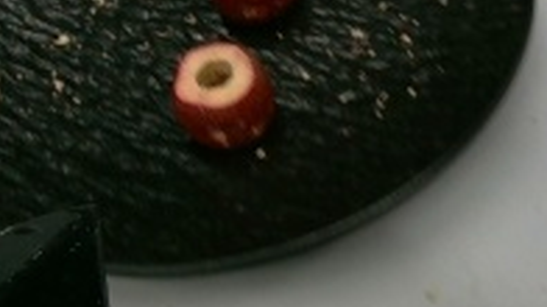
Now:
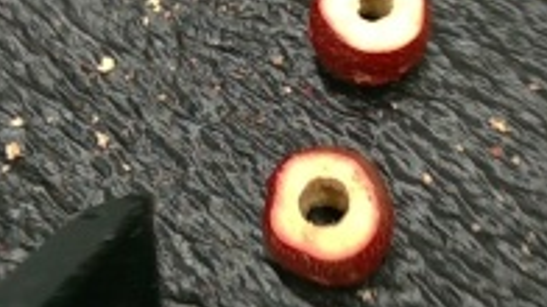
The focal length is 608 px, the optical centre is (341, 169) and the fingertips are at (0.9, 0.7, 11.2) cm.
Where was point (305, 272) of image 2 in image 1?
[205, 127]
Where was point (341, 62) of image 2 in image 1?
[232, 1]
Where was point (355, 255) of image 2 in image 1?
[238, 102]
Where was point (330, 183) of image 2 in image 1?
[218, 62]
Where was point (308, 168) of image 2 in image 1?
[202, 56]
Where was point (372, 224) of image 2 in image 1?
[251, 81]
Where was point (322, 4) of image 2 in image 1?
out of view
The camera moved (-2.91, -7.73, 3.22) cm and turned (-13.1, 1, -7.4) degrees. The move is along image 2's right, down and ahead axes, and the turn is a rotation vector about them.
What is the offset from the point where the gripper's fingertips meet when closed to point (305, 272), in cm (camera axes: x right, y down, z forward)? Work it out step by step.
Match in image 1: (205, 127)
Lens distortion: small
With the camera's turn undone = (205, 127) rotated by (13.1, -1, 7.4) degrees = (203, -37)
Shift in y = -37 - 272 = -309 px
Pixels from centre = -37 - 169 = -206 px
Depth = (focal length × move down - pixels from centre × move ahead) / shift = (608 × (-7.73) - (-206) × 3.22) / (-309) = (-4699.84 - (-663.32)) / (-309) = -4036.52 / (-309) = 13.1 cm
Right of the camera = (x - centre x) × depth / focal length = (305 - 341) × 13.1 / 608 = -0.8 cm
Down from the camera = (y - centre y) × depth / focal length = (272 - 169) × 13.1 / 608 = 2.2 cm
From the fingertips = (right, down, depth) - fingertips = (-0.8, 2.2, 13.1) - (0.9, 0.7, 11.2) = (-1.7, 1.5, 1.9) cm
If I closed now, would that point be between the fingertips? no
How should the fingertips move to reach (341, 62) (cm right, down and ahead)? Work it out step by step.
Match in image 1: (232, 1)
Lens distortion: small
With the camera's turn undone = (232, 1) rotated by (13.1, -1, 7.4) degrees = (244, -178)
Shift in y = -178 - 62 = -240 px
Pixels from centre = -178 - 169 = -347 px
Depth = (focal length × move down - pixels from centre × move ahead) / shift = (608 × (-7.73) - (-347) × 3.22) / (-240) = (-4699.84 - (-1117.34)) / (-240) = -3582.5 / (-240) = 14.9 cm
Right of the camera = (x - centre x) × depth / focal length = (341 - 341) × 14.9 / 608 = 0.0 cm
Down from the camera = (y - centre y) × depth / focal length = (62 - 169) × 14.9 / 608 = -2.6 cm
From the fingertips = (right, down, depth) - fingertips = (0.0, -2.6, 14.9) - (0.9, 0.7, 11.2) = (-0.9, -3.3, 3.7) cm
If I closed now, would that point be between the fingertips? no
